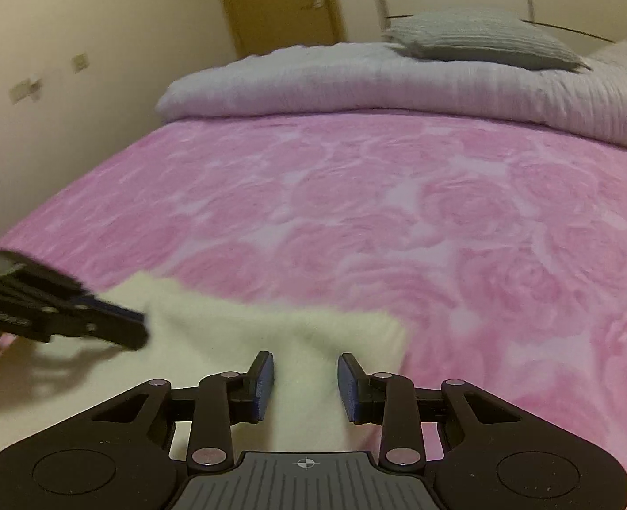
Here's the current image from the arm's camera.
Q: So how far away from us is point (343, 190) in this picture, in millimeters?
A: 373 mm
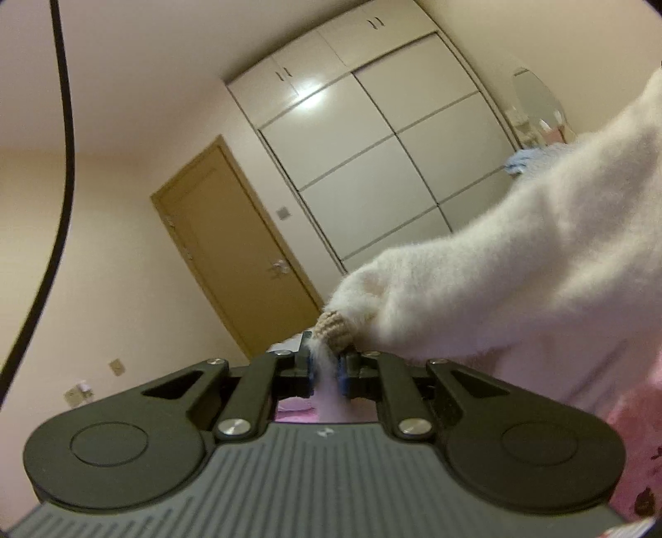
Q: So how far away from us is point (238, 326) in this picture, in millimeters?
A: 2267 mm
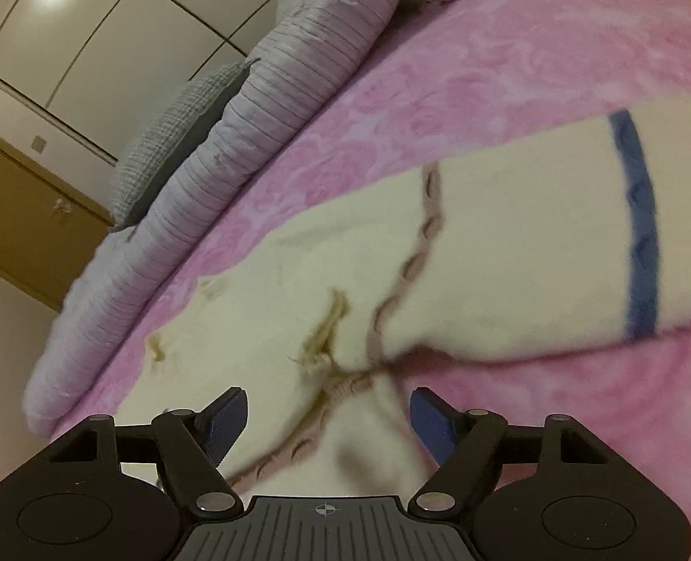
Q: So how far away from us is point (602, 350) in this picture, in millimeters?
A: 124 mm
